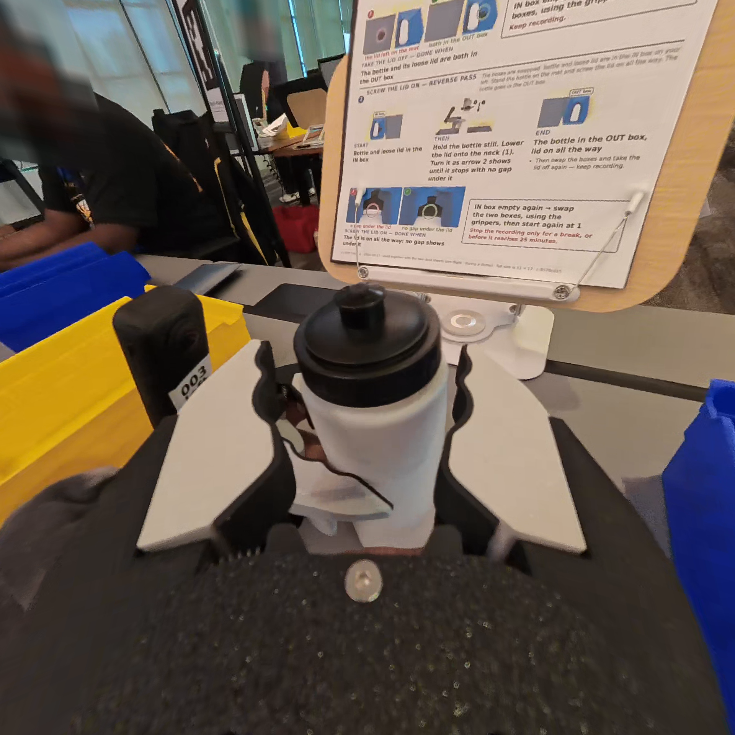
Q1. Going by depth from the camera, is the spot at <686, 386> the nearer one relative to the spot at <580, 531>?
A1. no

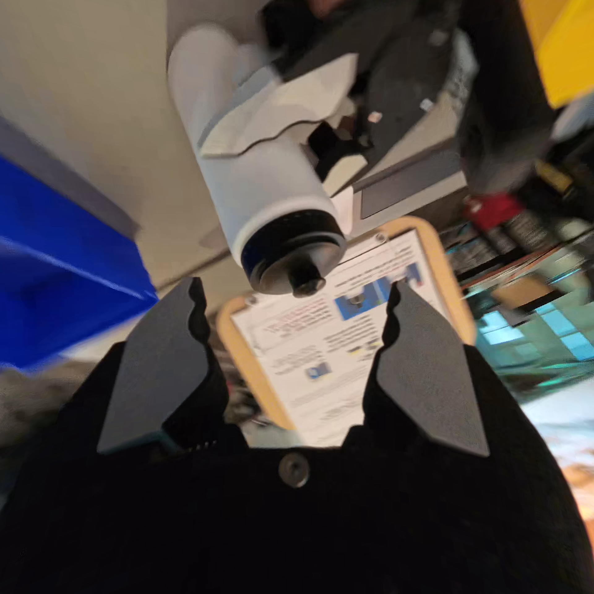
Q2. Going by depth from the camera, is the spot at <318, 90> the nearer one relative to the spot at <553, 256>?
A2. yes

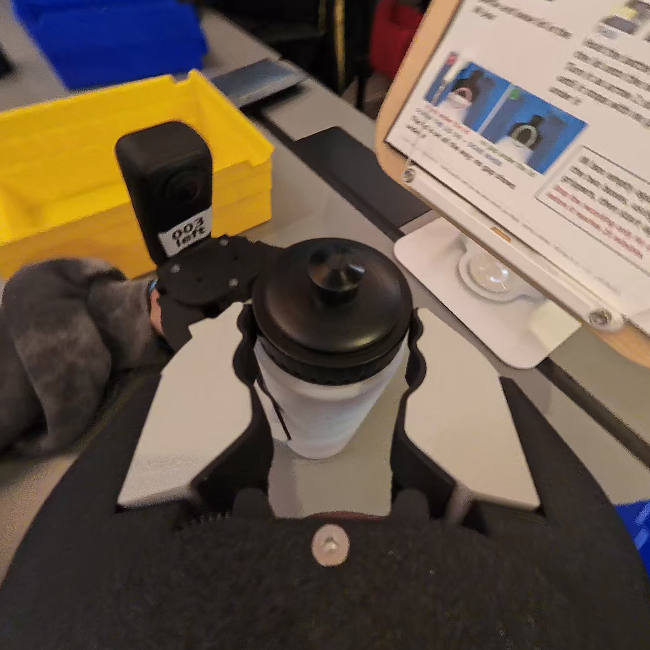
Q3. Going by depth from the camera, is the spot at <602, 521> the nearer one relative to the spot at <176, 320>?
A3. yes

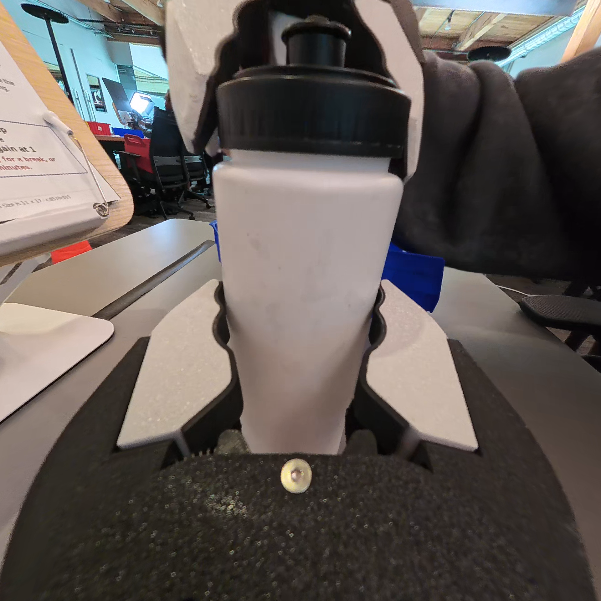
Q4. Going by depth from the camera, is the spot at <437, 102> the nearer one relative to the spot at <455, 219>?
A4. yes

